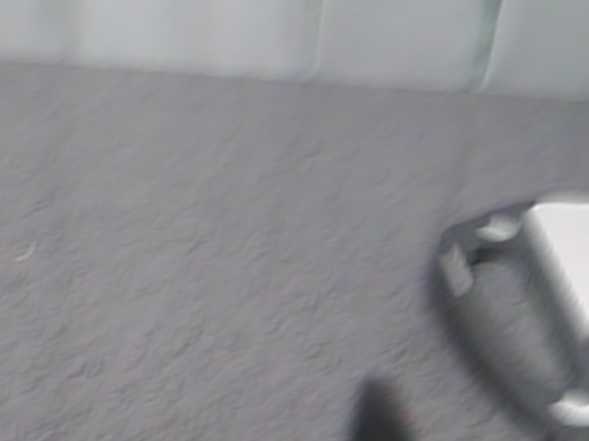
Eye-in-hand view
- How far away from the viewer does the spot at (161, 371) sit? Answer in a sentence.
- It's roughly 44.2 cm from the lens.
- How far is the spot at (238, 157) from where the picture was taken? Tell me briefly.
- 64.1 cm or so.
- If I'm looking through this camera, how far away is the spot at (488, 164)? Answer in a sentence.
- That's 66.6 cm.
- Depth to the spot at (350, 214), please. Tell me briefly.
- About 58.8 cm.
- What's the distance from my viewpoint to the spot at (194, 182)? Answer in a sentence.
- It's roughly 60.3 cm from the lens.
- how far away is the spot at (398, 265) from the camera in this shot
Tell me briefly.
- 54.2 cm, roughly.
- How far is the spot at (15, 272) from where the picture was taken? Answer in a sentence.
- I'd estimate 49.9 cm.
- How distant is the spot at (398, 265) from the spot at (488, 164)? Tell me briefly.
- Somewhere around 14.9 cm.
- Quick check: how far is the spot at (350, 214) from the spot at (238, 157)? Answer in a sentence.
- I get 8.7 cm.
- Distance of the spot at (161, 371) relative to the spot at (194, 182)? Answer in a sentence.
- My estimate is 18.0 cm.
